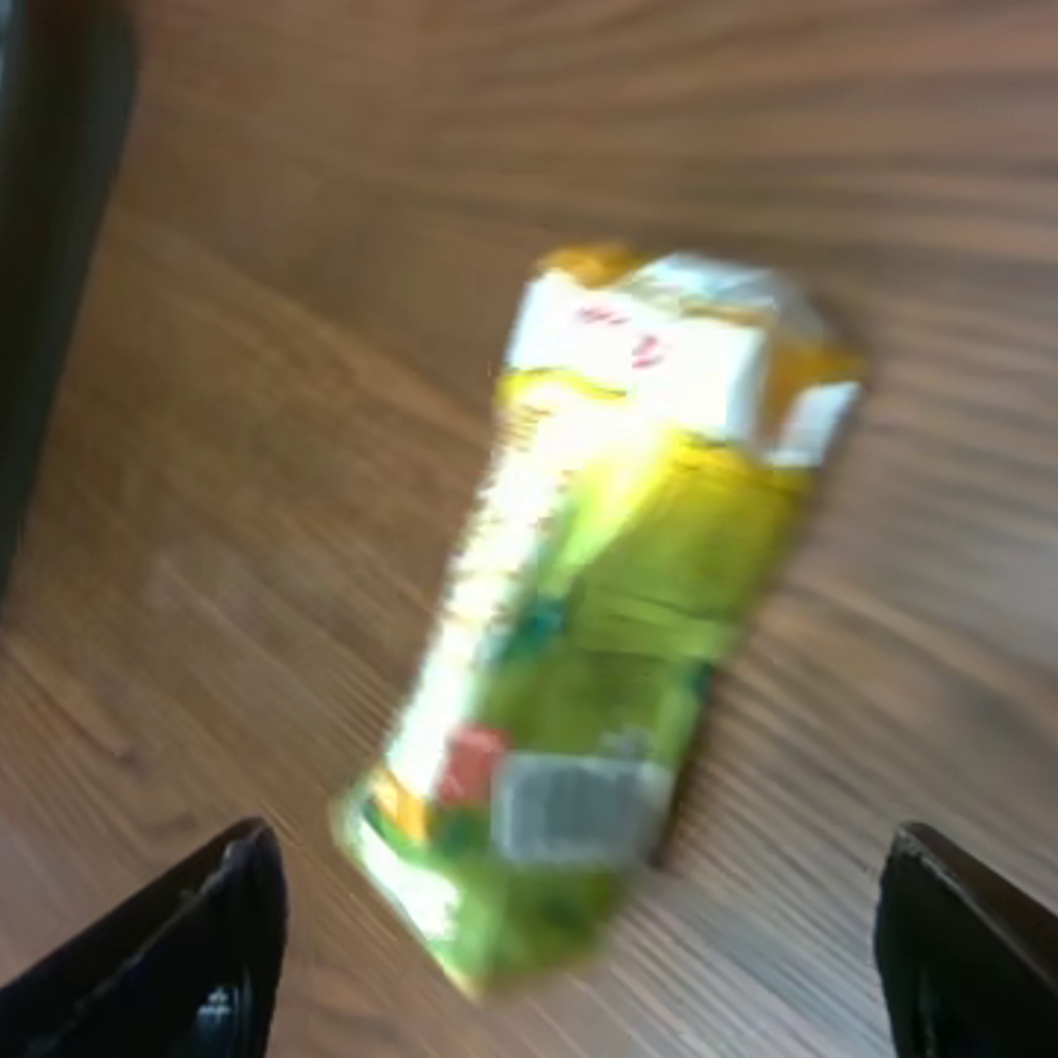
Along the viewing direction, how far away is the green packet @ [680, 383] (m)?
About 0.152m.
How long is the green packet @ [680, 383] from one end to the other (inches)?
About 5.0in.
